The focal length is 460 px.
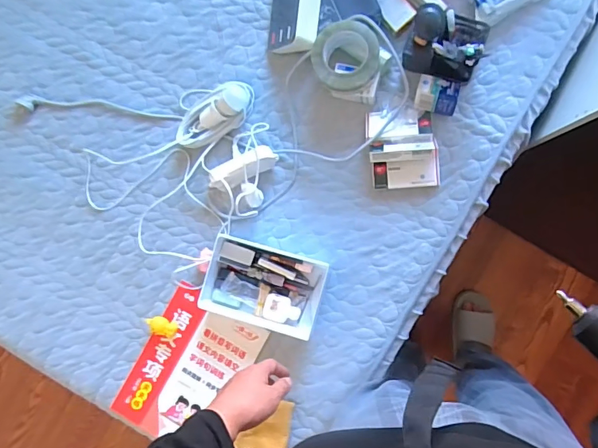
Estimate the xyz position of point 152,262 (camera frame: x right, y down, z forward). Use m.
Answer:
(-0.290, 0.078, 0.947)

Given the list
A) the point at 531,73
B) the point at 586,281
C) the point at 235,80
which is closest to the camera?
the point at 531,73

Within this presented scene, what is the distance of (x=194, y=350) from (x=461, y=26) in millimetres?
797

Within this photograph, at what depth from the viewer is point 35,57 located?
3.259 ft

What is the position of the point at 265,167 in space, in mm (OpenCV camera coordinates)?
(-63, -109, 899)

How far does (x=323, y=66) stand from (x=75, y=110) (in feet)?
1.715

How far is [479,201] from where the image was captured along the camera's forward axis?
0.845 meters

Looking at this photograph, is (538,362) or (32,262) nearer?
(32,262)

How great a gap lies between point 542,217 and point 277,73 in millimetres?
1041

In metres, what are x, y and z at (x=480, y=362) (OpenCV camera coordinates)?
(0.444, 0.339, 1.088)

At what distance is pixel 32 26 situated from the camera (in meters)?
0.998

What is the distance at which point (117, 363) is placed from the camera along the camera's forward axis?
0.950 m

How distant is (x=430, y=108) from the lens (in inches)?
32.99

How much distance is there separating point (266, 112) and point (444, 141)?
356 millimetres

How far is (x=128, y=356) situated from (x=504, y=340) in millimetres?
1000

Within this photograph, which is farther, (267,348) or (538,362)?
(538,362)

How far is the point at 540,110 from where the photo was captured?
83.0cm

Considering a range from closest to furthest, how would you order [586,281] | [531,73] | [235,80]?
[531,73]
[235,80]
[586,281]

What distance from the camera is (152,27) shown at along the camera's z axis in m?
0.970

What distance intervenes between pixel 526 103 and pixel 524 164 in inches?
28.17

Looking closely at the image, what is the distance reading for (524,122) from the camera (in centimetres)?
83.1

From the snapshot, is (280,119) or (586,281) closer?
(280,119)

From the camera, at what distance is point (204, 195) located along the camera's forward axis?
36.73 inches
